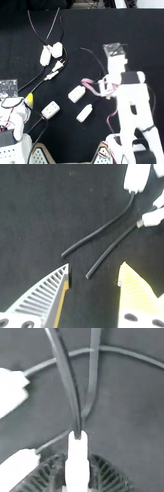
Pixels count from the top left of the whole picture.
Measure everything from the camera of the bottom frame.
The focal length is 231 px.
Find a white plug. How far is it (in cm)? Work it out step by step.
Pixel: (76, 487)
Endpoints: (64, 475), (90, 475)
Apparent size = 90 − 64 = 26 px
Real size ≈ 1.3 cm
Depth = focal length × real size ÷ apparent size = 231 × 1.3 ÷ 26 = 11.6 cm
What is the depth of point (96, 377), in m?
0.187
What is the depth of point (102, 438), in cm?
19.9
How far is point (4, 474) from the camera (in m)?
0.182
